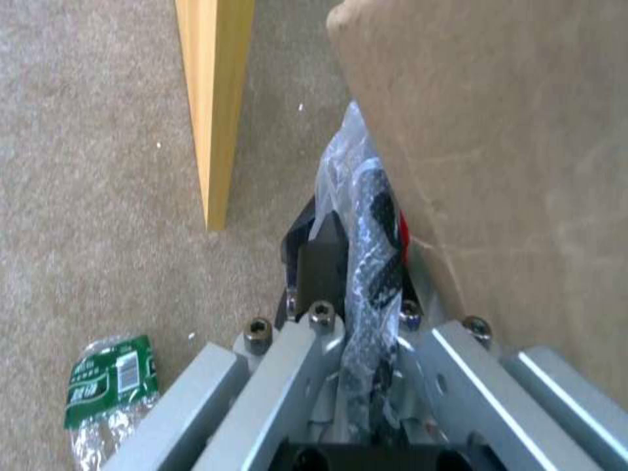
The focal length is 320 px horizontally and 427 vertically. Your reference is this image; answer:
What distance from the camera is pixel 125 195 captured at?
1.420 feet

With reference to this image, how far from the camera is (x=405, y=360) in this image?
101mm

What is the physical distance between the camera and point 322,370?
0.315ft

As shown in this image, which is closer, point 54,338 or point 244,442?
point 244,442

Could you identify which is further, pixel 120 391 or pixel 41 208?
pixel 41 208

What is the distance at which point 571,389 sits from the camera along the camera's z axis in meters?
0.073

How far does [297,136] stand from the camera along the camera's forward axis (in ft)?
1.779

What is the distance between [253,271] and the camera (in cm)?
45.8

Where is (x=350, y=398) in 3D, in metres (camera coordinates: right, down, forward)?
(0.012, 0.038, 0.101)

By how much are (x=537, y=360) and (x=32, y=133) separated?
1.841 feet

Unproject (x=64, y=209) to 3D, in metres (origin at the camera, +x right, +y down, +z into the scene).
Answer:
(-0.320, -0.026, 0.405)

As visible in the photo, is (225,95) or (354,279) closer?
(354,279)

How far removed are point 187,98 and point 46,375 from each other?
0.332 metres

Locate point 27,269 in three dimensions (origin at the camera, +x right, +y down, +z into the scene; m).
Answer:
(-0.341, 0.029, 0.376)

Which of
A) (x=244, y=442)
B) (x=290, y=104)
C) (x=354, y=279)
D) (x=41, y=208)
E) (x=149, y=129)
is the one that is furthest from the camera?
(x=290, y=104)

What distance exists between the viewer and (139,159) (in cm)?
45.2

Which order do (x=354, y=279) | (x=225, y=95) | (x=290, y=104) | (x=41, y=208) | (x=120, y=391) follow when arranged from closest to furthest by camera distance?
1. (x=354, y=279)
2. (x=225, y=95)
3. (x=120, y=391)
4. (x=41, y=208)
5. (x=290, y=104)

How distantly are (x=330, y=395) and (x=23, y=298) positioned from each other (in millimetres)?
436

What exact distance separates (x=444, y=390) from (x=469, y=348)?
0.011m

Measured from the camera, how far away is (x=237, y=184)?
485 millimetres

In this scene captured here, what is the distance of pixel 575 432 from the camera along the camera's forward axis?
6.9 cm

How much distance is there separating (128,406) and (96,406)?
0.031 m
